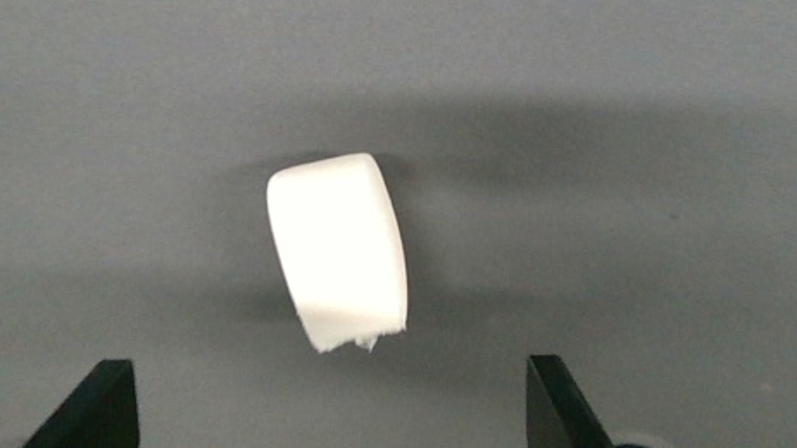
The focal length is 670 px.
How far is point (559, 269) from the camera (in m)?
0.244
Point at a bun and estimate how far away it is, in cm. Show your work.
Position in the image: (337, 248)
Opposite edges: (282, 270), (403, 240)
Size in pixels = √((403 − 282)² + (270 − 240)²) = 125 px
Physical size ≈ 4.0 cm
Depth = focal length × physical size ÷ size in pixels = 670 × 4.0 ÷ 125 = 21.4 cm
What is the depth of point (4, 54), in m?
0.226
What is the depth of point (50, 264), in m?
0.245
